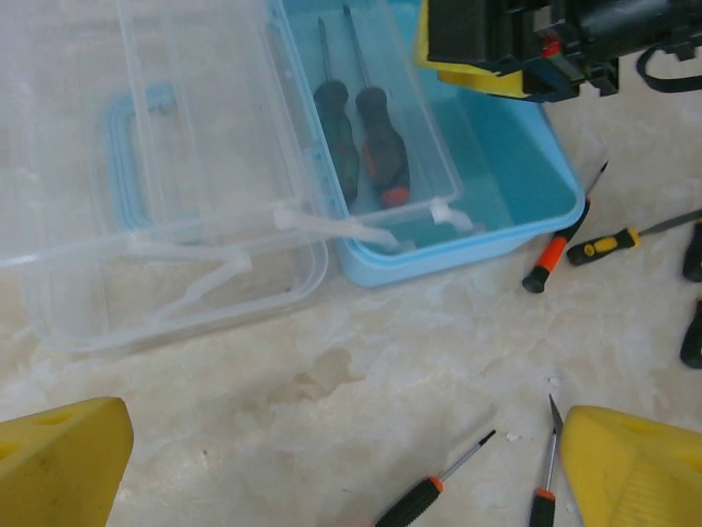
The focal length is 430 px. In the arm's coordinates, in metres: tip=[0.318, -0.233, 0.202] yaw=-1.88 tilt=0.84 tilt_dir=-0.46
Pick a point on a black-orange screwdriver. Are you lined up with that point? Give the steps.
Black-orange screwdriver: at (534, 280)
Going straight down, the gripper lands at: (297, 430)
Offset right in the picture ~ 0.164 m
Offset up in the picture ~ 0.101 m
Picture right, in the arm's axes = (cos(yaw), sin(yaw)) = (cos(-1.88), sin(-1.88)) = (-0.304, -0.953)
Picture up, in the arm's axes = (-sin(yaw), cos(yaw)) = (0.953, -0.304)
Move = offset right * picture right + offset up * picture up = 0.164 * (-0.304, -0.953) + 0.101 * (0.953, -0.304) = (0.046, -0.187) m
Goal = tip + move = (0.318, -0.233) + (0.046, -0.187) = (0.364, -0.420) m
Distance to move = sqrt(0.046**2 + (-0.187)**2) = 0.193 m
Lined up (within 0.02 m)? 0.193 >= 0.02, so no
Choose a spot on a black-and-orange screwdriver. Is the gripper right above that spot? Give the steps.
Black-and-orange screwdriver: at (422, 494)
Going straight down, the gripper lands at: (297, 430)
Offset right in the picture ~ 0.075 m
Offset up in the picture ~ -0.036 m
Picture right, in the arm's axes = (cos(yaw), sin(yaw)) = (cos(-1.88), sin(-1.88)) = (-0.304, -0.953)
Picture up, in the arm's axes = (-sin(yaw), cos(yaw)) = (0.953, -0.304)
Move = offset right * picture right + offset up * picture up = 0.075 * (-0.304, -0.953) + (-0.036) * (0.953, -0.304) = (-0.057, -0.061) m
Goal = tip + move = (0.318, -0.233) + (-0.057, -0.061) = (0.261, -0.294) m
Distance to move = sqrt((-0.057)**2 + (-0.061)**2) = 0.083 m
Lined up (within 0.02 m)? 0.083 >= 0.02, so no
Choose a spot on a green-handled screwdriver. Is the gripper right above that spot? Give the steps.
Green-handled screwdriver: at (332, 93)
Going straight down, the gripper lands at: (297, 430)
Offset right in the picture ~ 0.016 m
Offset up in the picture ~ 0.254 m
Picture right, in the arm's axes = (cos(yaw), sin(yaw)) = (cos(-1.88), sin(-1.88)) = (-0.304, -0.953)
Picture up, in the arm's axes = (-sin(yaw), cos(yaw)) = (0.953, -0.304)
Move = offset right * picture right + offset up * picture up = 0.016 * (-0.304, -0.953) + 0.254 * (0.953, -0.304) = (0.237, -0.092) m
Goal = tip + move = (0.318, -0.233) + (0.237, -0.092) = (0.555, -0.325) m
Distance to move = sqrt(0.237**2 + (-0.092)**2) = 0.254 m
Lined up (within 0.02 m)? 0.254 >= 0.02, so no
